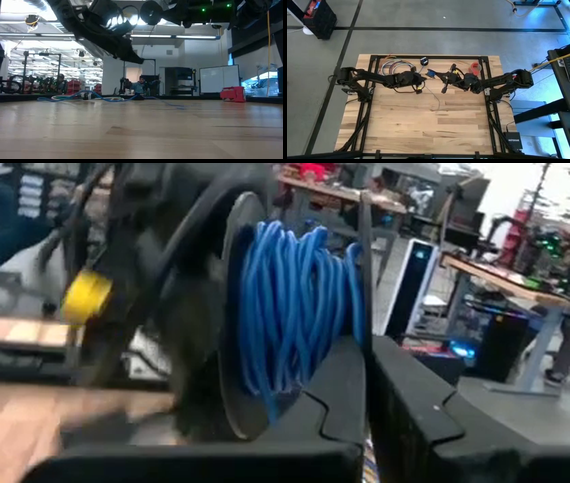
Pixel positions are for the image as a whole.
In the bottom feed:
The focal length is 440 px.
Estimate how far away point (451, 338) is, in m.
3.394
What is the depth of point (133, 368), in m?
0.576
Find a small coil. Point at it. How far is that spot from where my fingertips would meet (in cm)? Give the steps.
Where the fingertips would meet: pixel (363, 357), depth ≈ 10.9 cm
Small coil: pixel (296, 301), depth ≈ 11.1 cm
Ahead = object depth - fingertip depth = 11.1 - 10.9 = 0.2 cm
Right of the fingertips ≈ -1.7 cm
Down from the fingertips ≈ -1.4 cm
Straight-line distance = √(ahead² + right² + down²) = √(0.2² + (-1.7)² + (-1.4)²) = 2.2 cm
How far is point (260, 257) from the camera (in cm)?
11.4
